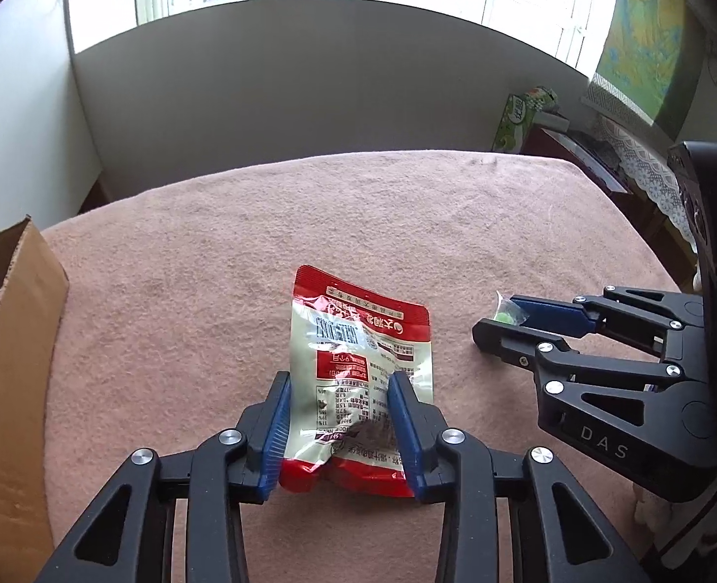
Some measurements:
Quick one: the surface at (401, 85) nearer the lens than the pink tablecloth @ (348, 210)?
No

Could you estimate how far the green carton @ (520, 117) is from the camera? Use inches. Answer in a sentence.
I'd estimate 27.0 inches.

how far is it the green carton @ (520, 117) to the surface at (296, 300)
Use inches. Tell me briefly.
35.8 inches or so.

